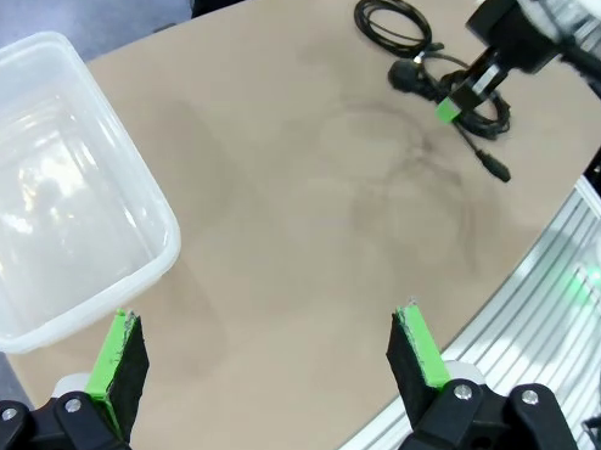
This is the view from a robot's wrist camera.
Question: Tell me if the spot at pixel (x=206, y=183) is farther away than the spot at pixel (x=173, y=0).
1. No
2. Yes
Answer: 1.

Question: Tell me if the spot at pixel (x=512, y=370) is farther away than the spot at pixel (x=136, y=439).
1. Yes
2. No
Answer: 1.

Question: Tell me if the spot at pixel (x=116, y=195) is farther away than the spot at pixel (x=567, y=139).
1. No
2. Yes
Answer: 1.

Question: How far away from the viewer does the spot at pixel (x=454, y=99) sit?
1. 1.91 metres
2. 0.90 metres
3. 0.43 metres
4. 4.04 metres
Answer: 3.

